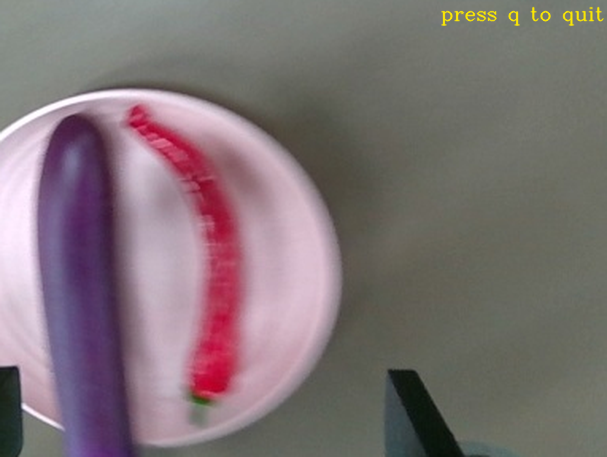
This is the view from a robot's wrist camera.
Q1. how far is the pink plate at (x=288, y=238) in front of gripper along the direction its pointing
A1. 0.150 m

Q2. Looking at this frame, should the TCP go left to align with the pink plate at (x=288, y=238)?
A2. no

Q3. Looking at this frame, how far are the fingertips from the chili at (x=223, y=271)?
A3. 0.148 m

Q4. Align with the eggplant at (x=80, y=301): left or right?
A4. left

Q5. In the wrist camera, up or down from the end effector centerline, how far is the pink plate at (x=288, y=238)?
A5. up: 0.004 m

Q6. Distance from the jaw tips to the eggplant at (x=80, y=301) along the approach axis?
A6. 0.118 m

